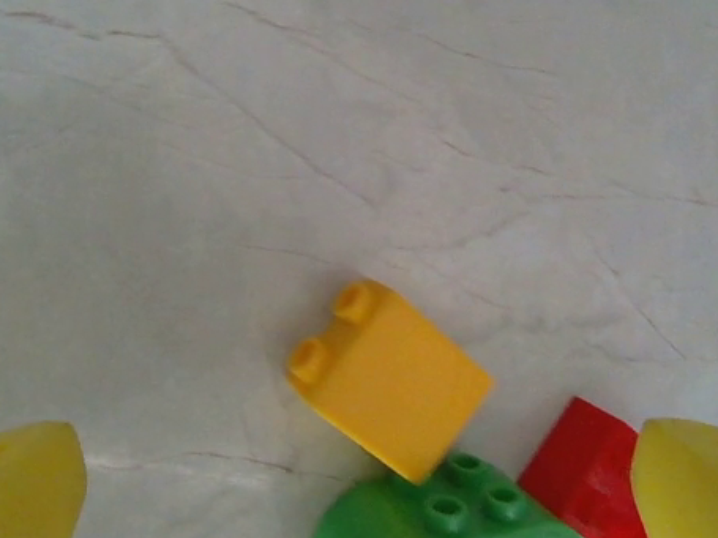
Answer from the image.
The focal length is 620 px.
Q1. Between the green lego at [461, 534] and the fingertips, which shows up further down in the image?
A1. the green lego at [461, 534]

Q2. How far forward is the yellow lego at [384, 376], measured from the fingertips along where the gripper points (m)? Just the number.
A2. 0.041

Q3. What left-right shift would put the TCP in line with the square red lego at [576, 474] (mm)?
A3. 60 right

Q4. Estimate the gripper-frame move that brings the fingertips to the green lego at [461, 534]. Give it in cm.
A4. 2.4 right, 5.0 down and 2.4 forward

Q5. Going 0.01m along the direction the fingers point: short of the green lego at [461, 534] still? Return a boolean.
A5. true

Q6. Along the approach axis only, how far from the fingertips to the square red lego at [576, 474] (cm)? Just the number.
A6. 5.1

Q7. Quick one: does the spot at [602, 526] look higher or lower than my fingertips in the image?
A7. lower

